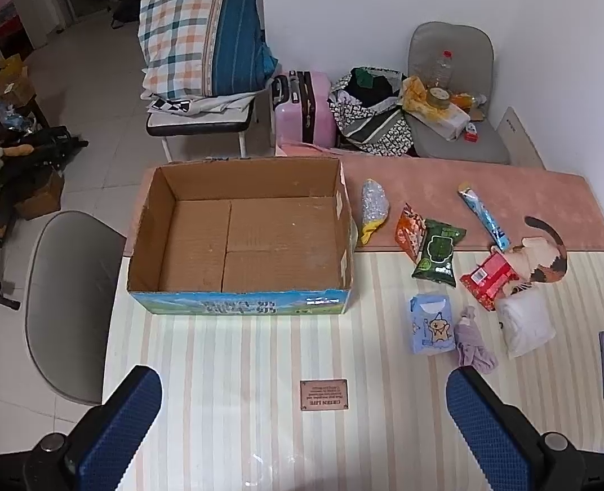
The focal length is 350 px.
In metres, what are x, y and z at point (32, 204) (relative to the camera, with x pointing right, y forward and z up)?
(-1.485, 1.476, 0.251)

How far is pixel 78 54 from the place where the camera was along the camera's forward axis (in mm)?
2494

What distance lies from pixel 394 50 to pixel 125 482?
159.3cm

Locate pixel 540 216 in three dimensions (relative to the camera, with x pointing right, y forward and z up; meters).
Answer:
(0.565, 0.678, 0.077)

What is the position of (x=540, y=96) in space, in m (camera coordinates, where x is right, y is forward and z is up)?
(0.849, 0.939, 0.548)

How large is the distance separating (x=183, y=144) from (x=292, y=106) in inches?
33.28

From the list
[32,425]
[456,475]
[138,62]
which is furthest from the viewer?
[138,62]

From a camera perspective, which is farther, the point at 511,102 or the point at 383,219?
the point at 511,102

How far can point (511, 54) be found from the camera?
1.06 m

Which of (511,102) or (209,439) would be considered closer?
(209,439)

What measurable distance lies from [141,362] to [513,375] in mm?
657

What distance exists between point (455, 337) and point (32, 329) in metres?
0.70

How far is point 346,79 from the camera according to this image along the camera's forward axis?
130.4 centimetres

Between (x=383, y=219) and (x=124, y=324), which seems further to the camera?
(x=383, y=219)

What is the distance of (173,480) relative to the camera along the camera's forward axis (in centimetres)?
42.3

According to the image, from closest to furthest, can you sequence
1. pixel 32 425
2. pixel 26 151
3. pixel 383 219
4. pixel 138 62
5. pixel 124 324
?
pixel 124 324 < pixel 383 219 < pixel 32 425 < pixel 26 151 < pixel 138 62

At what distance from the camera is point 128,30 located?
103.83 inches

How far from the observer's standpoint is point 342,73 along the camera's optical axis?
4.419ft

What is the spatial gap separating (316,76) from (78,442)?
1431 mm

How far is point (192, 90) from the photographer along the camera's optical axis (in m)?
1.18

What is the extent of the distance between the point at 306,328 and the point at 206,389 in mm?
192

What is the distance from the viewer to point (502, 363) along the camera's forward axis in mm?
518

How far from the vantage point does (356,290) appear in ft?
1.94
